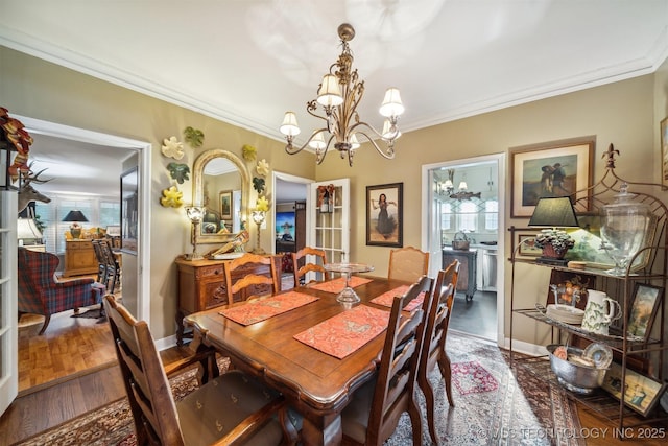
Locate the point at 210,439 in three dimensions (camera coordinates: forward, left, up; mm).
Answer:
(979, 485, -848)

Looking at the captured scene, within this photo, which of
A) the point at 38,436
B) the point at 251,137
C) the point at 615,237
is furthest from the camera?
the point at 251,137

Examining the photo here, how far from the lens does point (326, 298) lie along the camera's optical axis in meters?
1.86

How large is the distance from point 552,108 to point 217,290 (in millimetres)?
3835

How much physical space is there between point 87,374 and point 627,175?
16.3 ft

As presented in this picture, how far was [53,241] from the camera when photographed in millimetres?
6930

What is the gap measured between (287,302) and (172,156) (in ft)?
6.71

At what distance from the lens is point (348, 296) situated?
71.2 inches

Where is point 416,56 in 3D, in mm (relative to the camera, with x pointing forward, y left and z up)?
(2018, -671, 1342)

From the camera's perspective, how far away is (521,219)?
257cm

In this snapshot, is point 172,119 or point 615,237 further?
point 172,119

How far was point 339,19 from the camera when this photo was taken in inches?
65.1

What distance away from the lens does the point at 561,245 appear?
209 centimetres

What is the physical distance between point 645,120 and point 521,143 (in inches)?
32.6

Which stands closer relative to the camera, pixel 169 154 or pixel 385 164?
pixel 169 154

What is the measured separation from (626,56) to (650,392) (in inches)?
99.3

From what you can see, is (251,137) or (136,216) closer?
(136,216)

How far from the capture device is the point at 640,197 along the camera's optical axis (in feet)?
6.76

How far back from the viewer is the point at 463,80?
2385 millimetres

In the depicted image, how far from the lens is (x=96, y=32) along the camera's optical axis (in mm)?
1828

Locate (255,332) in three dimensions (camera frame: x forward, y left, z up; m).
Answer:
(1.29, 0.41, -0.56)

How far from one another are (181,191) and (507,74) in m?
3.43

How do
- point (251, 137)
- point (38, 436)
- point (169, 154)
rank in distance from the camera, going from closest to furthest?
point (38, 436) < point (169, 154) < point (251, 137)
